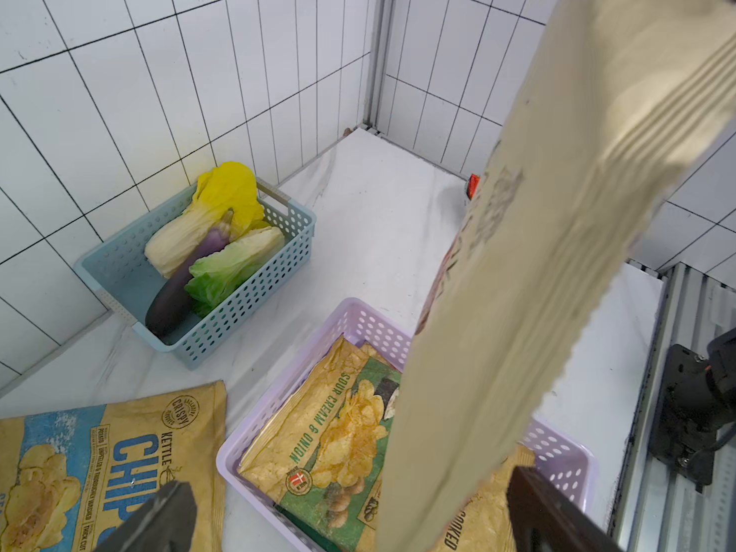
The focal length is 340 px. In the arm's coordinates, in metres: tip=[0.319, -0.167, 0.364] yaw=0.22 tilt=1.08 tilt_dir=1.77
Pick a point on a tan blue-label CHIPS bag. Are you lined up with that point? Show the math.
Tan blue-label CHIPS bag: pixel (69, 482)
Going straight down, the gripper lands at: (316, 537)
Offset right in the image ≈ -0.281 m
Offset up in the image ≈ 0.048 m
Image right, in the arm's axes = (cos(yaw), sin(yaw)) = (cos(0.22), sin(0.22)) = (0.976, 0.218)
Image up, in the arm's axes = (-sin(yaw), cos(yaw)) = (-0.218, 0.976)
Move = offset right × image right + offset up × image up = -0.281 × (0.976, 0.218) + 0.048 × (-0.218, 0.976) = (-0.285, -0.014) m
Goal = tip + move = (0.319, -0.167) + (-0.285, -0.014) = (0.034, -0.181) m
Distance to move = √((-0.285)² + (-0.014)²) = 0.285 m
Lined up (within 0.02 m)? 0.285 ≥ 0.02, so no
